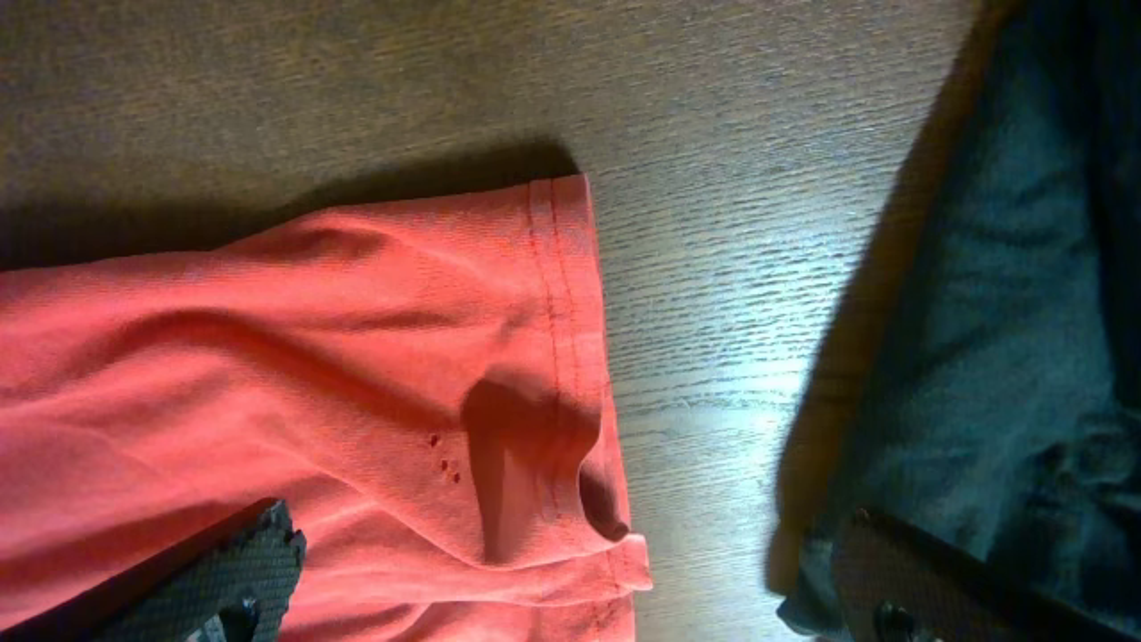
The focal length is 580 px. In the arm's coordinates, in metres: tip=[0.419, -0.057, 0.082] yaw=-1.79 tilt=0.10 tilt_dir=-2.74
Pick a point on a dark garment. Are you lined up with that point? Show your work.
Dark garment: at (992, 446)
Where the gripper would land: (551, 307)
Error right in the image ≈ 0.127 m
Error up in the image ≈ -0.035 m
Image right, in the arm's axes = (cos(yaw), sin(yaw)) = (cos(-1.79), sin(-1.79)) = (-0.217, -0.976)
Image up, in the arm's axes = (-sin(yaw), cos(yaw)) = (0.976, -0.217)
Move = error right × image right + error up × image up = 0.127 × (-0.217, -0.976) + (-0.035) × (0.976, -0.217) = (-0.062, -0.116) m
Goal = tip + move = (0.419, -0.057) + (-0.062, -0.116) = (0.357, -0.173) m
Length of the move = √((-0.062)² + (-0.116)²) = 0.132 m
Lined up (within 0.02 m)? 0.132 ≥ 0.02, so no
